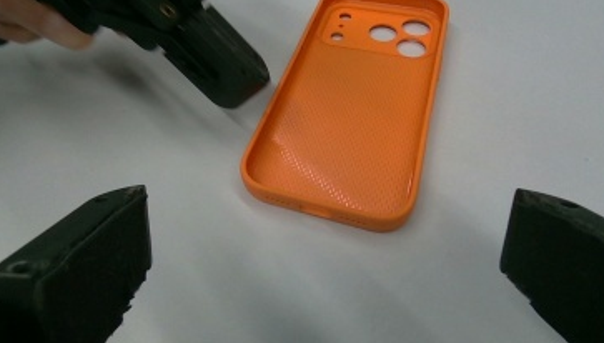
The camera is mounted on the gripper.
> Next: pixel (341, 338) or pixel (385, 84), which is closer to the camera?
Pixel (341, 338).
> need distance pixel (468, 14) to pixel (529, 130)
[inches]
3.7 inches.
> I want to know how far pixel (142, 54) is from the camera. [inches]
8.7 inches.
> Is pixel (551, 87) or pixel (468, 14) the nearer one?
Pixel (551, 87).
> what's the real distance pixel (142, 54) to pixel (385, 84)
[inches]
5.8 inches.
> From the camera, how far is pixel (529, 130)? [inches]
6.7 inches.
